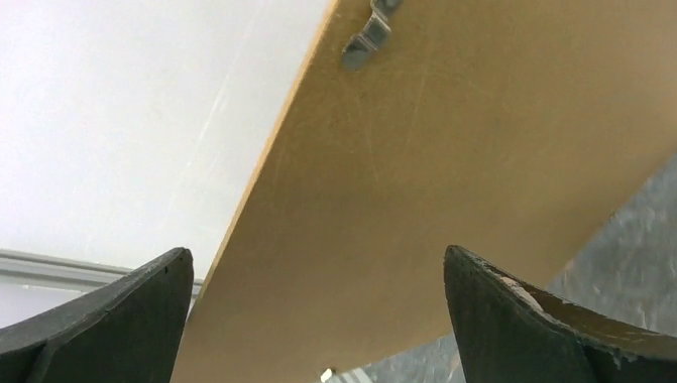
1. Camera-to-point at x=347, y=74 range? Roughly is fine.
11 centimeters, roughly.
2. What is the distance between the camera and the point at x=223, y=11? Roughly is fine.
That's 56 centimeters.
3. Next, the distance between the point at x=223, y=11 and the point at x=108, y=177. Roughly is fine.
Around 27 centimeters, point to point.
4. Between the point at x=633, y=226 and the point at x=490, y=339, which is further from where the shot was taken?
It would be the point at x=633, y=226.
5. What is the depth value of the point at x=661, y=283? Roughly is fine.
Roughly 38 centimeters.
